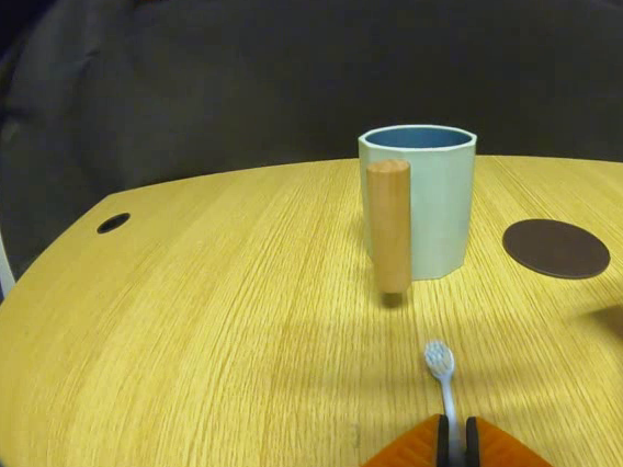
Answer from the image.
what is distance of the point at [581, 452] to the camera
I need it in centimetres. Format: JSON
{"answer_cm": 10}
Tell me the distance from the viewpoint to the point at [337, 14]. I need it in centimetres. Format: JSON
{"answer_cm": 39}
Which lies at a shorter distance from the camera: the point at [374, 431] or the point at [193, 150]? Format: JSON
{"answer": "point at [374, 431]"}
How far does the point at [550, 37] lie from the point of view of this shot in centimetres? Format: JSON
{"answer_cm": 34}
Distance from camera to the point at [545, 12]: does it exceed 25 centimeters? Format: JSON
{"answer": true}
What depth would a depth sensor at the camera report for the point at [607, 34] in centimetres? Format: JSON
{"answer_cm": 29}
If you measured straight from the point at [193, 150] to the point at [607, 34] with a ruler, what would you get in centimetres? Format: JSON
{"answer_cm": 65}
